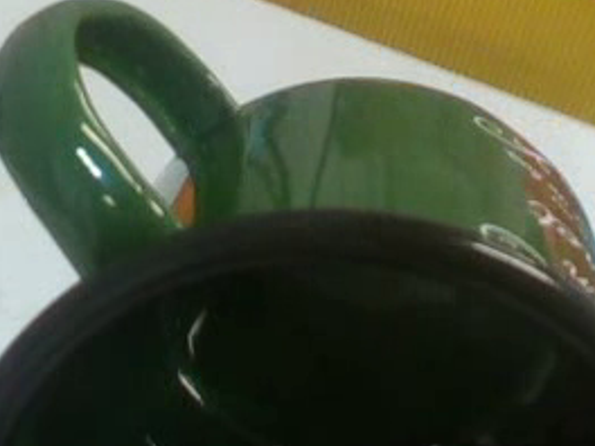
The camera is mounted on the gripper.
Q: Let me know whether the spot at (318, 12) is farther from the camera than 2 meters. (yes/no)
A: No
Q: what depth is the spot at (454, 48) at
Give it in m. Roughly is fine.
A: About 1.03 meters.
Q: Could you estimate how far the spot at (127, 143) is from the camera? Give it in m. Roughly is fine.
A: Roughly 0.62 meters from the viewpoint.
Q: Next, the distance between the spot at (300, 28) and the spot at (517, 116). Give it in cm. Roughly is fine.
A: Straight line: 12 centimeters.
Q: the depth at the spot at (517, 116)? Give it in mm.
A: Approximately 694 millimeters.
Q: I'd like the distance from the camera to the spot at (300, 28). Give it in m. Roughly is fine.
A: 0.71 meters, roughly.
